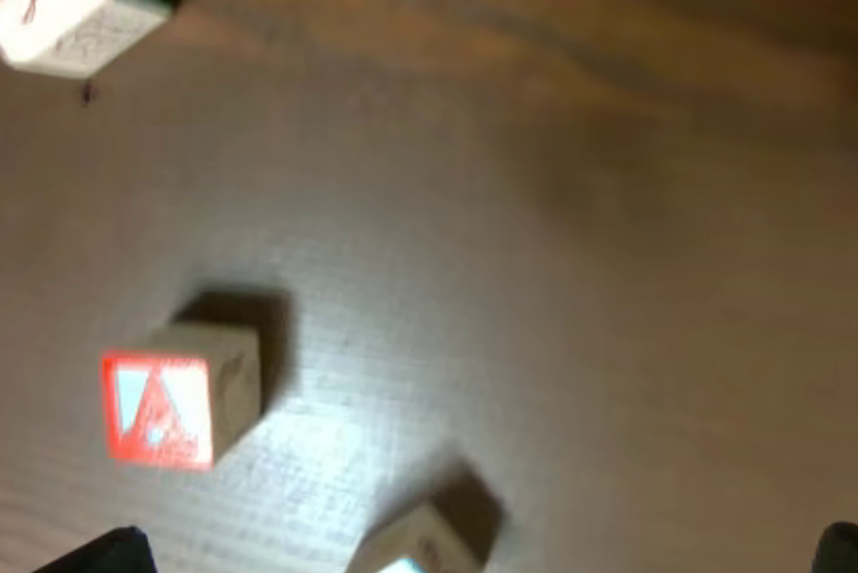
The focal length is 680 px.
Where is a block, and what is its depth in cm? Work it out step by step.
Position in the image: (178, 378)
Opposite edges: (105, 396), (259, 396)
Size in the image = 259 - 105 = 154 px
Physical size ≈ 3.9 cm
Depth = focal length × physical size / size in the image = 680 × 3.9 / 154 = 17.2 cm
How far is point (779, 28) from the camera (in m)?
0.160
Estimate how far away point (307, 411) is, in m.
0.201
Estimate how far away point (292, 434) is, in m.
0.203
